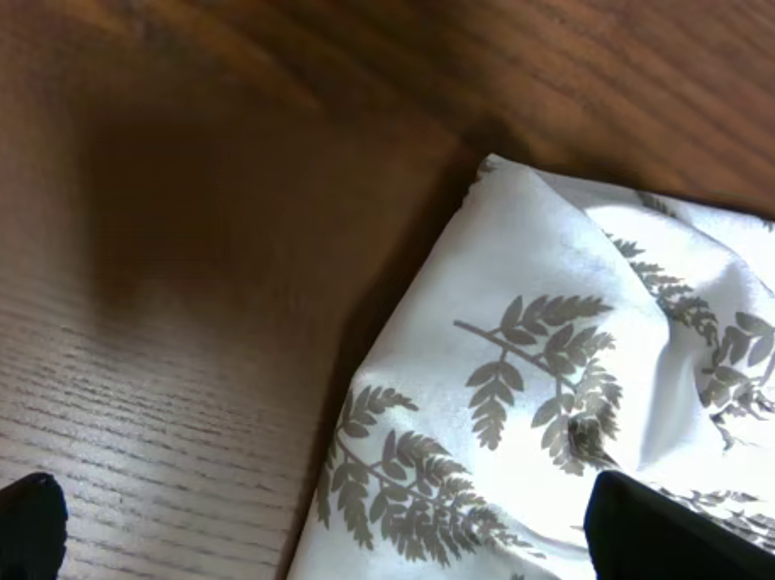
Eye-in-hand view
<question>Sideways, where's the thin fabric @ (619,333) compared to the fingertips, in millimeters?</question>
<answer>Right 82 mm.</answer>
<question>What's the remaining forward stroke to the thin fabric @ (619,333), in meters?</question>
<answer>Approx. 0.058 m.</answer>
